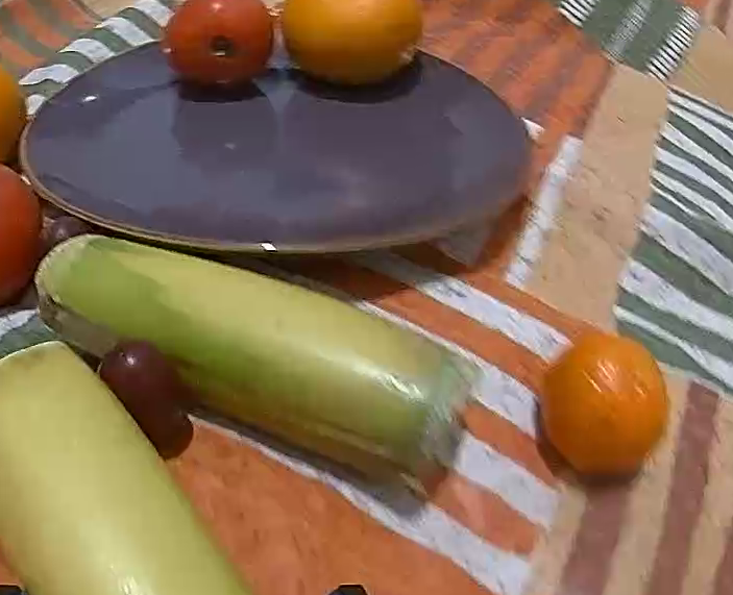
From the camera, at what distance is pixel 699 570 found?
151 millimetres

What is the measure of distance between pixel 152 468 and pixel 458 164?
16.4cm

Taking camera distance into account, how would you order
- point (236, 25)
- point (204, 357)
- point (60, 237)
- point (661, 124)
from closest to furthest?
point (204, 357)
point (60, 237)
point (236, 25)
point (661, 124)

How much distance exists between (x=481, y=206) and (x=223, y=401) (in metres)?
0.10

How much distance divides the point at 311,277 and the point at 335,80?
0.420 ft

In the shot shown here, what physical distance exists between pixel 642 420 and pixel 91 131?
219mm

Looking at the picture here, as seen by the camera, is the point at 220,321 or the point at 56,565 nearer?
the point at 56,565

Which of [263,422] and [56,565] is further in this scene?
[263,422]

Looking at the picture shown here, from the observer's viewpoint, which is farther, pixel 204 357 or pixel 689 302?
pixel 689 302

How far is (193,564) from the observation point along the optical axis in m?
0.10

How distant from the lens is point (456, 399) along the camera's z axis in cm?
13.7

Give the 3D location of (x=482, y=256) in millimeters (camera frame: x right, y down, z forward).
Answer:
(39, -15, 216)

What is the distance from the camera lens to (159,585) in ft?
0.30

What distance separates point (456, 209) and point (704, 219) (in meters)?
0.12

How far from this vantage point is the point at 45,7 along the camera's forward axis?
0.33 m

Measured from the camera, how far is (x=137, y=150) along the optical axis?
0.774 feet

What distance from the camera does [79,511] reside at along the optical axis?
0.319ft

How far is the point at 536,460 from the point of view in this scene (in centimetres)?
16.7

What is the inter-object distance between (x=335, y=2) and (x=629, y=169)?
139mm

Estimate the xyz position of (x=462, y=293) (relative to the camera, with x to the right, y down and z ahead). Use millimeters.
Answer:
(30, -2, 198)

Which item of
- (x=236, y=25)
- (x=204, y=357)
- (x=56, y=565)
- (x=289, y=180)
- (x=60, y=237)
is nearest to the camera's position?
(x=56, y=565)

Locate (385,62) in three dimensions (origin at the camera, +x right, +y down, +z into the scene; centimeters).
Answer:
(1.4, -10.3, 27.1)

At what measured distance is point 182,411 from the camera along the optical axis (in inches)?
5.74
